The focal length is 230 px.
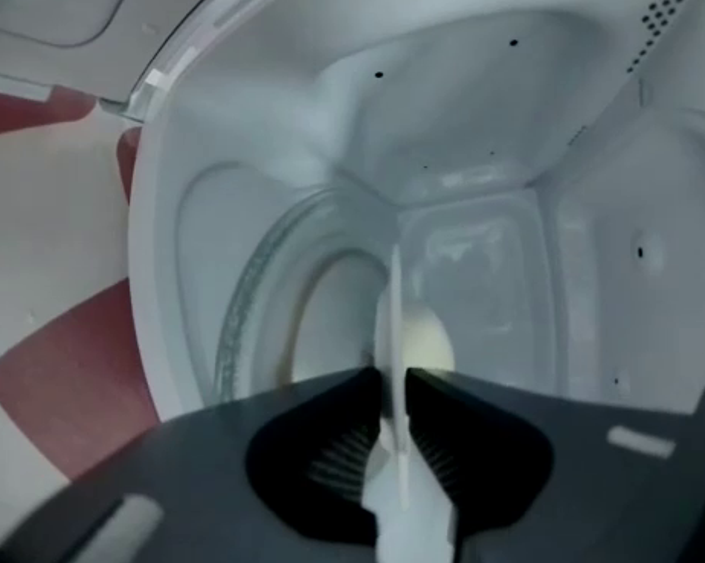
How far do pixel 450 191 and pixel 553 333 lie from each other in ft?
0.687

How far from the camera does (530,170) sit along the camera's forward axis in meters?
0.164

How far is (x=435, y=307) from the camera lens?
280 mm

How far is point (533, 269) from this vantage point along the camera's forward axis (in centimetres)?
21.7

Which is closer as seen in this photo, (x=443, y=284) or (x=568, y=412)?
(x=568, y=412)

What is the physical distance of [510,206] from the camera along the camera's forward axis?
0.707ft

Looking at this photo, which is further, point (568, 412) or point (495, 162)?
point (495, 162)

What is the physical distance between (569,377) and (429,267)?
214 mm

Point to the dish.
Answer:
[395, 380]

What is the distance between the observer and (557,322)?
0.202 metres

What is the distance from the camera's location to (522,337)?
234 millimetres

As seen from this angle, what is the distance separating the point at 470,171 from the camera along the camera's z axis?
190 millimetres

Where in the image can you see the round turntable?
(304, 308)

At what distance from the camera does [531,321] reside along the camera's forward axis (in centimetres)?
22.6

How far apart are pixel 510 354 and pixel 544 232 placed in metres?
0.155

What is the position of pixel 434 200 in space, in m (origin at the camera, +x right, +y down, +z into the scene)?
(0.092, -0.092, 0.241)

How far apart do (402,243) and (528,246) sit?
15.4 centimetres

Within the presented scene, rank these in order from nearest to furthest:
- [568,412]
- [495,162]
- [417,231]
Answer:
[568,412] < [495,162] < [417,231]

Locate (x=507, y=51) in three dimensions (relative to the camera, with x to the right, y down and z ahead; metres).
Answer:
(0.061, -0.095, 0.053)
